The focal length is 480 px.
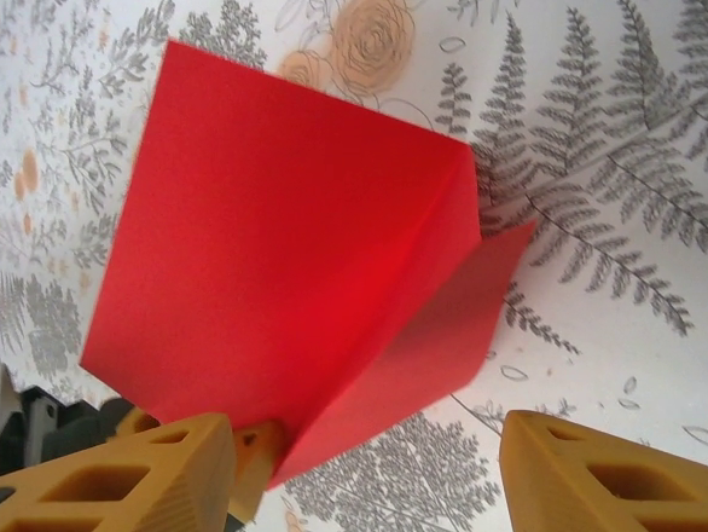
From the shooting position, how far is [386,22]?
17.1 centimetres

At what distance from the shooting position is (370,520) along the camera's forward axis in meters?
0.204

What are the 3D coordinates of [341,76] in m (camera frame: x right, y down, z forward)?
(-0.005, -0.075, 0.187)

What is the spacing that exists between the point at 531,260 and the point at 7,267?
582 millimetres

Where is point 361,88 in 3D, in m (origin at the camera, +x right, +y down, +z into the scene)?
(0.003, -0.068, 0.182)

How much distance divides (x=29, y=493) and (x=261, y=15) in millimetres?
208

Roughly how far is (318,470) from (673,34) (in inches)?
8.22

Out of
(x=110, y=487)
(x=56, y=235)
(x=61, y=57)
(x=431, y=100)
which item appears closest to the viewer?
(x=110, y=487)

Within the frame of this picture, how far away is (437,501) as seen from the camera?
0.179 meters

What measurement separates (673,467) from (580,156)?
0.296 ft

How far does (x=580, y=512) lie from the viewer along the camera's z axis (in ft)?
0.204

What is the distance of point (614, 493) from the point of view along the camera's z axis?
0.241 ft

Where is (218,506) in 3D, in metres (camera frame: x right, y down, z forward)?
(-0.025, 0.044, 0.088)

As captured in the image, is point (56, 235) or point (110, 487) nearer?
point (110, 487)

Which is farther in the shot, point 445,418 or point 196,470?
point 445,418

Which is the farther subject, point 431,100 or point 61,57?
point 61,57

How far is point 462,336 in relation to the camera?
0.147 metres

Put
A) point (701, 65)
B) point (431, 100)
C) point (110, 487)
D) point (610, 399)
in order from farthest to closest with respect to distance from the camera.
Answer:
point (431, 100) > point (610, 399) > point (701, 65) > point (110, 487)

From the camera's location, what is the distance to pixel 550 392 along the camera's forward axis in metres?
0.146

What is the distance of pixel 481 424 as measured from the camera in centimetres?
16.3

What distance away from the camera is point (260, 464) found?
189 mm

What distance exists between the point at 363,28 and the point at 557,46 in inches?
2.97

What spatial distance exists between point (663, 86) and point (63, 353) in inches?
19.28
